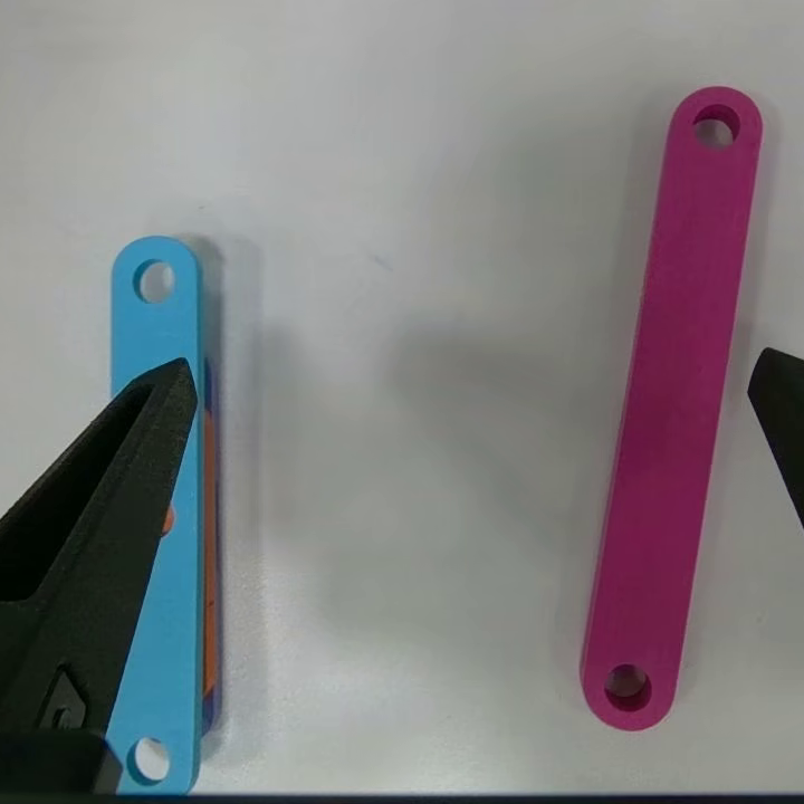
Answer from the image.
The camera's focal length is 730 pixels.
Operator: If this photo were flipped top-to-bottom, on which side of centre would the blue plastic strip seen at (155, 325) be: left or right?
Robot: left
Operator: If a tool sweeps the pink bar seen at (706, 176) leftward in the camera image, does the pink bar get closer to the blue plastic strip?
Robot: yes
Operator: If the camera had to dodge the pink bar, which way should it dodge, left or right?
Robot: left
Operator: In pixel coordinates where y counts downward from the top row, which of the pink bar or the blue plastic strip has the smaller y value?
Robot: the pink bar
